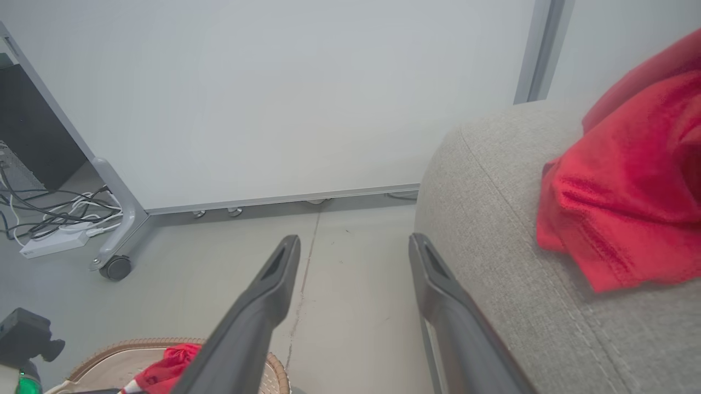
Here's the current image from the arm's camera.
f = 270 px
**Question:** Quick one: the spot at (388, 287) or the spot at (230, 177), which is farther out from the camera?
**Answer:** spot at (230, 177)

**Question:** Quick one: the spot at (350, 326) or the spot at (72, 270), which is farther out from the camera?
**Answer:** spot at (72, 270)

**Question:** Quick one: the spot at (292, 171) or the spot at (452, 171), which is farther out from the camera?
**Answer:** spot at (292, 171)

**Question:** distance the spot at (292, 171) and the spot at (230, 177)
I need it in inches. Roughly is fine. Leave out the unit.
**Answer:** 6

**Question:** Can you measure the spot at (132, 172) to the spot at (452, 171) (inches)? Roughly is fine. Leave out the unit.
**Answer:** 30

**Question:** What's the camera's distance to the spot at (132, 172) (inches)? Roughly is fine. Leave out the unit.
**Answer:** 26

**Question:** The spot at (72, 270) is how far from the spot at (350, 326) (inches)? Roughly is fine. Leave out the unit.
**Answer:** 31

